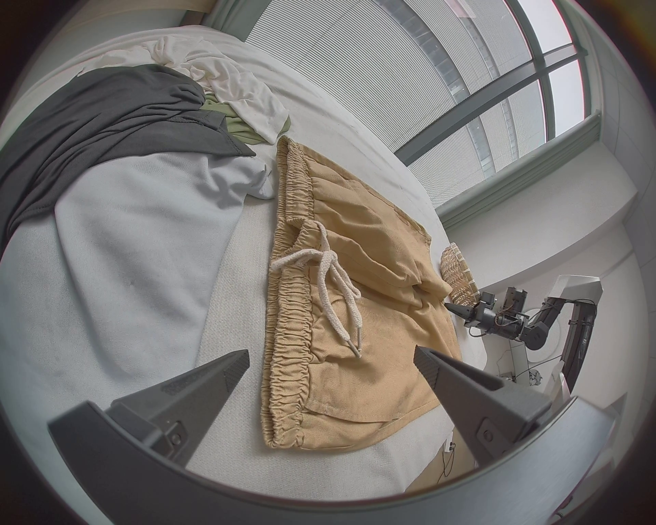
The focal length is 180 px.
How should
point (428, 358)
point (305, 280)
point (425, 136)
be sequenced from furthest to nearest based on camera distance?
point (425, 136) > point (305, 280) > point (428, 358)

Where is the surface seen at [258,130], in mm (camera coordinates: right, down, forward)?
(-96, -184, 201)

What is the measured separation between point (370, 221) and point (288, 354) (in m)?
0.16

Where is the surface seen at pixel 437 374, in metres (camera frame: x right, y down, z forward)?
(0.050, 0.051, 0.065)

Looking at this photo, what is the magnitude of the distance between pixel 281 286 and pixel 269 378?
0.07 m

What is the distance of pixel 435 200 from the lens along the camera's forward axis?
1.58m

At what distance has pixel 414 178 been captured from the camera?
4.015ft

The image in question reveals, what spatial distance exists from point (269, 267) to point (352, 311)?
0.284ft

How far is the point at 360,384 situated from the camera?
0.14m

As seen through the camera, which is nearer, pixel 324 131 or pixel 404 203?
pixel 324 131

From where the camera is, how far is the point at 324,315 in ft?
0.49

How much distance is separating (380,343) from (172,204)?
24.0 cm

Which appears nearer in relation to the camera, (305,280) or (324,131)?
(305,280)

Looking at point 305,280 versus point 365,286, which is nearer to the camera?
point 305,280

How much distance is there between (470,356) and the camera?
0.47 meters

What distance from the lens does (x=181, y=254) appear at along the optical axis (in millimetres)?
97

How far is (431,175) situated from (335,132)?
4.397ft

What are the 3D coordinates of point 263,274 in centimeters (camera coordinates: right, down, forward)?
(-5.5, 1.0, 14.8)

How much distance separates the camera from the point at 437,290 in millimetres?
290

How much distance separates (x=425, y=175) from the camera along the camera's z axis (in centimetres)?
133.6

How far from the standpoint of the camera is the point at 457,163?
1.19 metres

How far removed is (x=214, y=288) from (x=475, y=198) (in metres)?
2.14

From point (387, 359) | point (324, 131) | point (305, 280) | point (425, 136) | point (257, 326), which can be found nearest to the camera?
point (257, 326)
